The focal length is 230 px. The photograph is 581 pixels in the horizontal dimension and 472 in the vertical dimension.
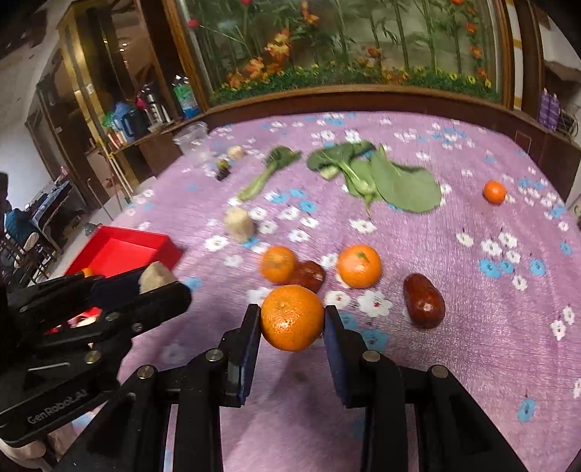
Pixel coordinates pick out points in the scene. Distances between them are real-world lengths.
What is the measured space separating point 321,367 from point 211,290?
130 millimetres

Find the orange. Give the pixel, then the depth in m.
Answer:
(292,317), 0.103 m

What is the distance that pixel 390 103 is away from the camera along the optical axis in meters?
0.952

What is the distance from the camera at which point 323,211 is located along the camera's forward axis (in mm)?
268

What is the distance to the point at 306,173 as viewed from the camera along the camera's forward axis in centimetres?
34.1

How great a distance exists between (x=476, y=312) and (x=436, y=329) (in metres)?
0.044

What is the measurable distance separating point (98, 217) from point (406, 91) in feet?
11.875

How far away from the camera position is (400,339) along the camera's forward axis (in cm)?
14.7

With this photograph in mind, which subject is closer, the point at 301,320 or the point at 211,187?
the point at 301,320

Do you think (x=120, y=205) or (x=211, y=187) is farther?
(x=120, y=205)

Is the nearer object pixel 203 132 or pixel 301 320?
pixel 301 320

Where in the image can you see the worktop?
(483, 368)

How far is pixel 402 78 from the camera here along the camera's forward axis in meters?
0.882

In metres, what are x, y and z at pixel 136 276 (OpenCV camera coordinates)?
(-0.097, 0.024, 0.122)

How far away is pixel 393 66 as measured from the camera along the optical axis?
867 mm

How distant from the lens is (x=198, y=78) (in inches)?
44.64

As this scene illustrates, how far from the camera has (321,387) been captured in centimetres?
13.5

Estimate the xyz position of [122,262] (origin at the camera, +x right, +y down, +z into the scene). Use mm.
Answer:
(-255, 36, 285)

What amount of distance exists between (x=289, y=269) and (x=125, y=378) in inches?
7.87
